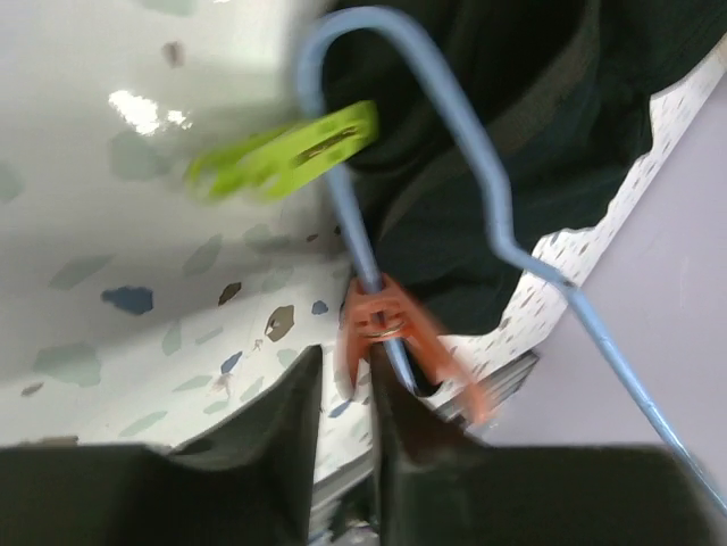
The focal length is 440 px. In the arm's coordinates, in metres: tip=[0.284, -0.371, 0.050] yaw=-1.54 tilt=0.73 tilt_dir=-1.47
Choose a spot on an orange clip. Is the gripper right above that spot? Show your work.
Orange clip: at (384, 315)
Spot straight below the gripper: (280, 286)
Error right in the picture ≈ 0.016 m
Error up in the picture ≈ 0.006 m, after correcting for the viewing angle (in raw pixels, the point is below the landing spot)
Picture right, in the arm's axes = (cos(yaw), sin(yaw)) = (cos(-1.54), sin(-1.54)) = (0.031, -1.000)
Picture up, in the arm's axes = (-sin(yaw), cos(yaw)) = (1.000, 0.031)
Move = error right × picture right + error up × picture up = 0.016 × (0.031, -1.000) + 0.006 × (1.000, 0.031) = (0.006, -0.016) m
Target = tip + move = (0.284, -0.371) + (0.006, -0.016) = (0.290, -0.387) m
Length of the move = √(0.006² + (-0.016)²) = 0.017 m
Lined up (within 0.02 m)? 0.017 < 0.02, so yes
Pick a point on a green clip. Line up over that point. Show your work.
Green clip: at (276, 162)
Spot straight below the gripper: (280, 286)
Error right in the picture ≈ -0.007 m
Error up in the picture ≈ 0.066 m
Picture right, in the arm's axes = (cos(yaw), sin(yaw)) = (cos(-1.54), sin(-1.54)) = (0.031, -1.000)
Picture up, in the arm's axes = (-sin(yaw), cos(yaw)) = (1.000, 0.031)
Move = error right × picture right + error up × picture up = -0.007 × (0.031, -1.000) + 0.066 × (1.000, 0.031) = (0.066, 0.009) m
Target = tip + move = (0.284, -0.371) + (0.066, 0.009) = (0.350, -0.362) m
Length of the move = √(0.066² + 0.009²) = 0.067 m
Lined up to begin with (within 0.02 m)? 0.067 ≥ 0.02, so no
